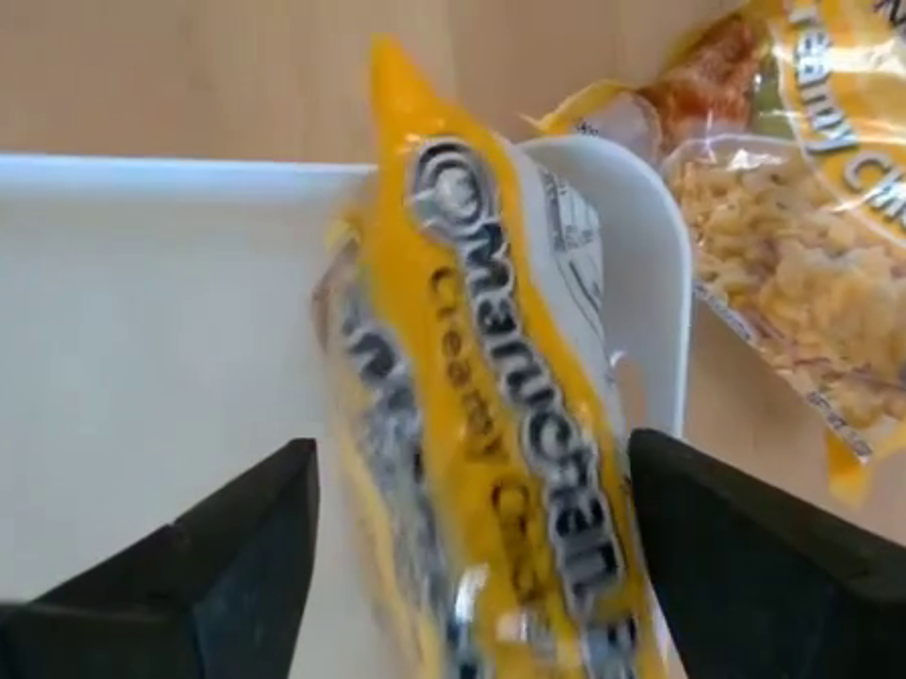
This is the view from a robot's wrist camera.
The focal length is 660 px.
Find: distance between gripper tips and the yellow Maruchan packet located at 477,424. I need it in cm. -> 2.0 centimetres.
